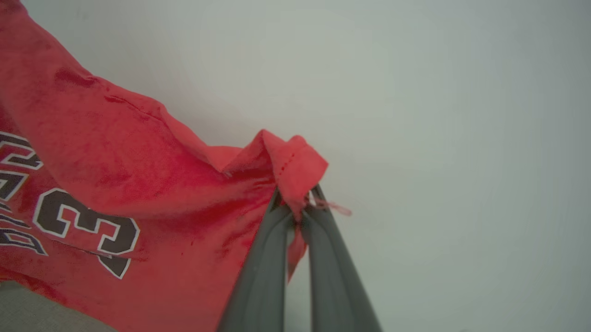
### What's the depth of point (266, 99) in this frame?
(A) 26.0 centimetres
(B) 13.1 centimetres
A

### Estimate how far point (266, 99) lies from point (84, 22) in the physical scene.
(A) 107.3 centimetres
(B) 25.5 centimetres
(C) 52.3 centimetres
B

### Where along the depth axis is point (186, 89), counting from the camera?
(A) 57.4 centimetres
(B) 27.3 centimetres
B

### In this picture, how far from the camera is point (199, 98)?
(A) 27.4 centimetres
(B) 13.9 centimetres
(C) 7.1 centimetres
A

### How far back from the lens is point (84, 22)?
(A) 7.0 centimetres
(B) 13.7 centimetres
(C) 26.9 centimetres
C

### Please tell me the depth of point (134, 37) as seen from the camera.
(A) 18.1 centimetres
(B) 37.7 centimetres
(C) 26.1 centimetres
C

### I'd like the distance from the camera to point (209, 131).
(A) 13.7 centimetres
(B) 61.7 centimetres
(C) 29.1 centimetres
C

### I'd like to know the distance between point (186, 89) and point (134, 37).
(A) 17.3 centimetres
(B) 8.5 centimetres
B

